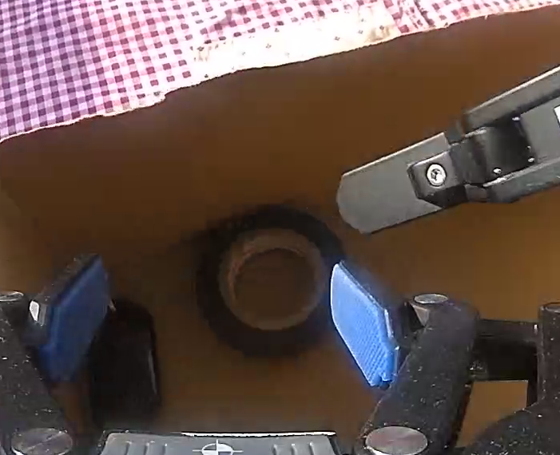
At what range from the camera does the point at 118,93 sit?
0.300 m

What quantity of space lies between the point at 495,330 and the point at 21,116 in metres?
0.265

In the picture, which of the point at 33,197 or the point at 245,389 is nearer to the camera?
the point at 33,197

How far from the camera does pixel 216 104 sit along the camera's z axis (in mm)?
190

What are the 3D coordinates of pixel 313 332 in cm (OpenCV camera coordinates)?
(1.5, 4.5, 25.4)

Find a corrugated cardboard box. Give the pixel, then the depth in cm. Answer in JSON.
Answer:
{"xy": [90, 129], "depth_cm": 17.8}

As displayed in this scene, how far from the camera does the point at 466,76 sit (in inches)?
8.68

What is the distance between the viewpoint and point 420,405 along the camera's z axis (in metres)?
0.076

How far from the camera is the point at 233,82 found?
0.184 meters

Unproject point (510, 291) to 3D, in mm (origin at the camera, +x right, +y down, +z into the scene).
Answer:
(108, 33, 268)

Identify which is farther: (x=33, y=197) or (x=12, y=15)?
(x=12, y=15)

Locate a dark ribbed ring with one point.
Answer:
[265, 282]

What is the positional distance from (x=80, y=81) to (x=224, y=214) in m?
0.116

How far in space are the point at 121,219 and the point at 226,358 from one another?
0.074 m

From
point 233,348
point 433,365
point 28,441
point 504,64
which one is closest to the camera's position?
point 28,441

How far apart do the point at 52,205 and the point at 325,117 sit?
0.342 feet

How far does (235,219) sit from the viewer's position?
0.263m

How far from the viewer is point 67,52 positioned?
1.012 feet

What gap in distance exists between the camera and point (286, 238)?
0.852 ft
